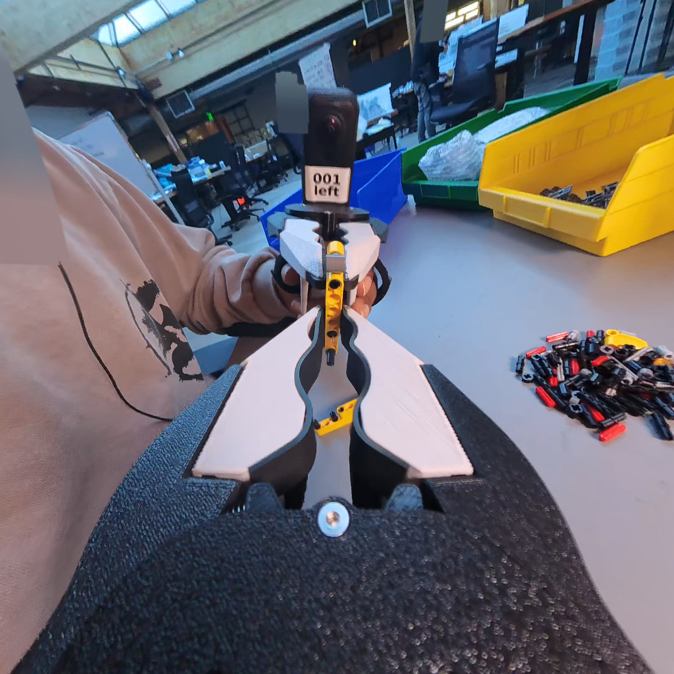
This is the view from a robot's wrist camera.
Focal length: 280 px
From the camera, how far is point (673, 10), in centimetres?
331.1 cm
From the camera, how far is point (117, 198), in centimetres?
30.5 cm
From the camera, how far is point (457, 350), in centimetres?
26.2 cm
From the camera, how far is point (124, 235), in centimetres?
28.0 cm
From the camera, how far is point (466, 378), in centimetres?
23.6 cm
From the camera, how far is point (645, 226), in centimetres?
27.5 cm
